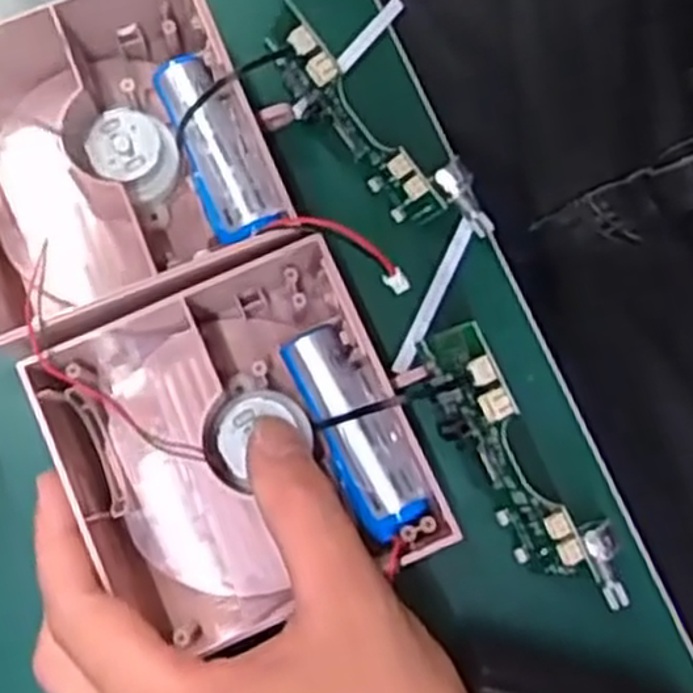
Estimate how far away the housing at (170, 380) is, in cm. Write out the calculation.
Edges: (135, 310), (282, 624)
Real span ≈ 10.9 cm
Span in the image = √((282 − 135)² + (624 − 310)²) = 347 px
Focal length ≈ 980 px
Depth = focal length × real span ÷ span in the image = 980 × 10.9 ÷ 347 = 30.8 cm
